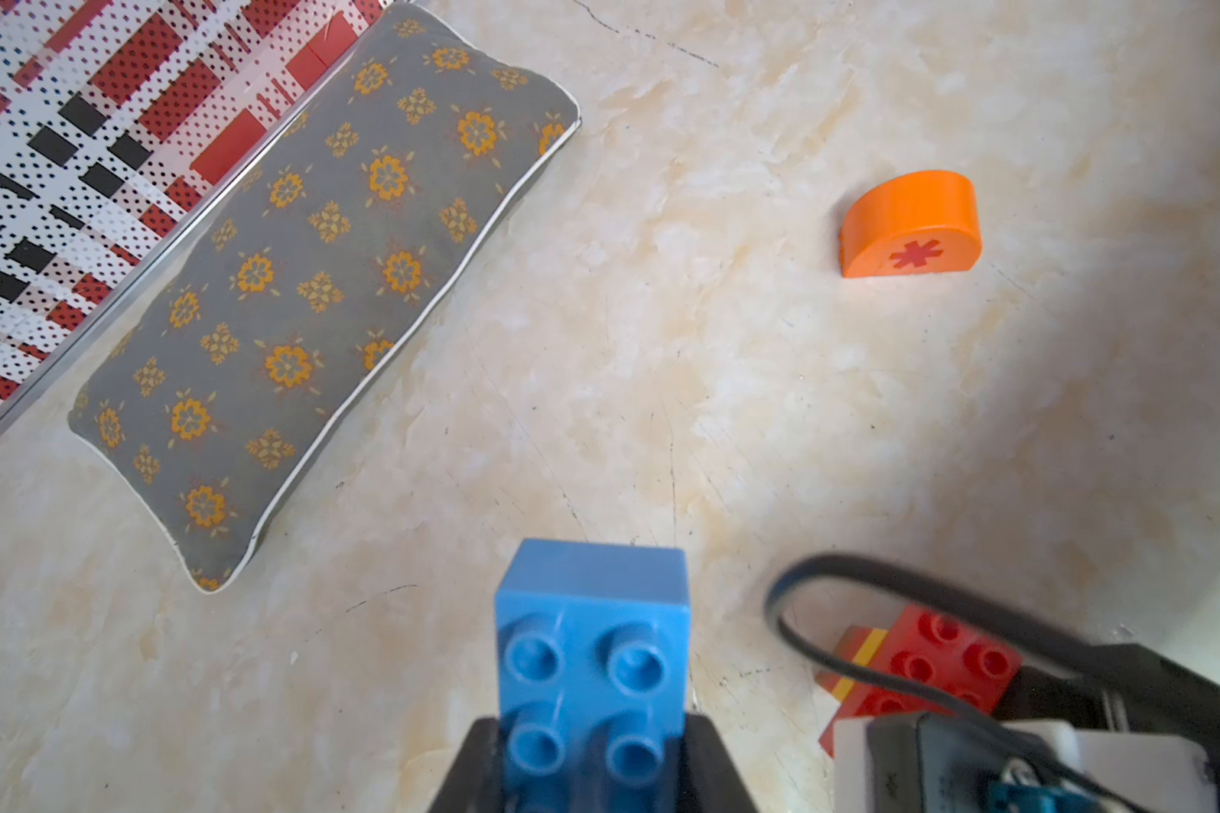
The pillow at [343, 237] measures 15.5 cm across.
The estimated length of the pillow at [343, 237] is 33.6 cm.
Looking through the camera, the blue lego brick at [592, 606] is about 8.0 cm away.
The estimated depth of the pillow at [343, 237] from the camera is 31.1 cm.
